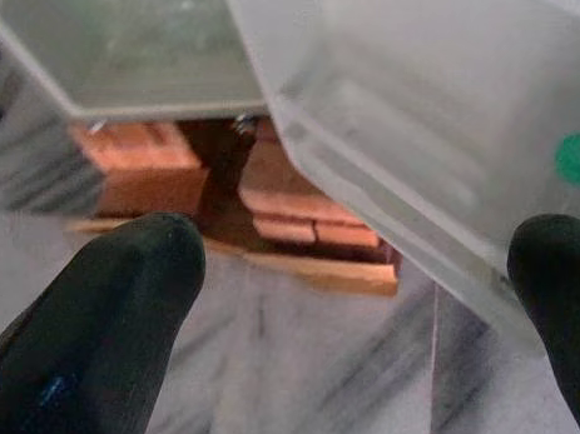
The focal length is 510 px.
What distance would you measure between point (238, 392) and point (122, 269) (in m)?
0.763

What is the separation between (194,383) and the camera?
813 mm

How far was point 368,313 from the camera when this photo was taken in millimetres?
796

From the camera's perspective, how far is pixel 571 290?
0.079 m

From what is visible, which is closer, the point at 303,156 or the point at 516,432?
the point at 303,156

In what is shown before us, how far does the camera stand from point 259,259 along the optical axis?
82.0 centimetres

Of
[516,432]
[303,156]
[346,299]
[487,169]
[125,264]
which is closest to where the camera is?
[125,264]

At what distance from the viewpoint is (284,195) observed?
714mm

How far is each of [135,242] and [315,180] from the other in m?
0.492

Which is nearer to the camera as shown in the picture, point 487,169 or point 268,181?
point 487,169

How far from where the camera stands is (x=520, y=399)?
0.685 m

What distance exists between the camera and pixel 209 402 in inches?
31.24

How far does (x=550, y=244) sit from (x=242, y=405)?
0.755 m

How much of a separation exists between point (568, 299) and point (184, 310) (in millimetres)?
68

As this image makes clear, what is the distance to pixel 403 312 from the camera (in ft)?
2.568

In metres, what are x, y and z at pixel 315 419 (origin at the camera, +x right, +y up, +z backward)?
(0.037, -0.293, -0.744)

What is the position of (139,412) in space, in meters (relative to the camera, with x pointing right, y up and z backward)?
(-0.022, -0.029, -0.078)

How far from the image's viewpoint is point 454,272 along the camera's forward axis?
45.5 centimetres

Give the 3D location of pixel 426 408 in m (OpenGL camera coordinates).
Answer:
(0.192, -0.270, -0.712)

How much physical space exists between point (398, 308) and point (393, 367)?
90 millimetres

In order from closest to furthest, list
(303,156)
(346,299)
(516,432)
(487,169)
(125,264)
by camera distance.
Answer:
(125,264), (487,169), (303,156), (516,432), (346,299)

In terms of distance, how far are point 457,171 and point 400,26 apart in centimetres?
13.7
